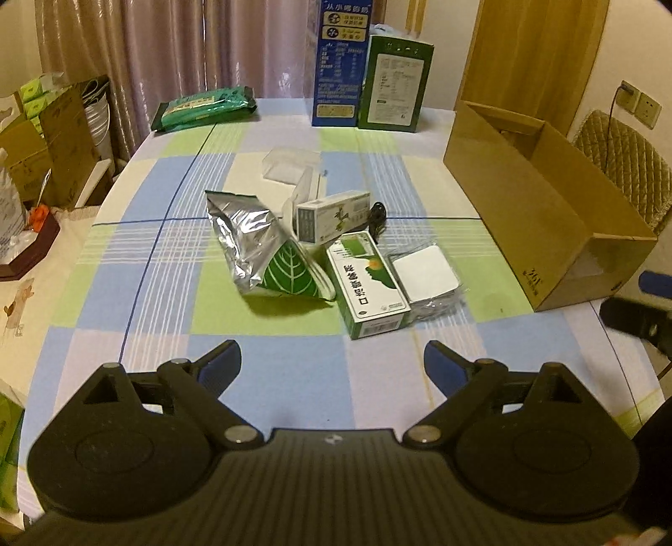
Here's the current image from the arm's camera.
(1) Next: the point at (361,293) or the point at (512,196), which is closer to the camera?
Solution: The point at (361,293).
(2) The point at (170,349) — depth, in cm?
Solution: 25.8 cm.
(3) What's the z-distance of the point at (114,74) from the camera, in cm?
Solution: 100.3 cm.
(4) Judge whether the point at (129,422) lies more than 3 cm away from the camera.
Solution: Yes.
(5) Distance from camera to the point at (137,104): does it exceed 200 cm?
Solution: No.
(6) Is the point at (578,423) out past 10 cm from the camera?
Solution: No.
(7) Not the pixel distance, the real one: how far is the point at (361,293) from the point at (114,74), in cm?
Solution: 161.1 cm.
